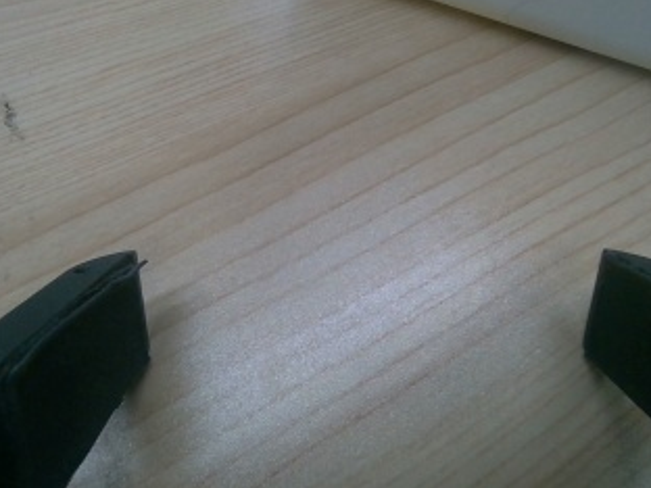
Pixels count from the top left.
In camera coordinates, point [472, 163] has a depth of 4.7 inches.
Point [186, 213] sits 4.4 inches from the camera.
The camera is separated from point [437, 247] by 4.3 inches.
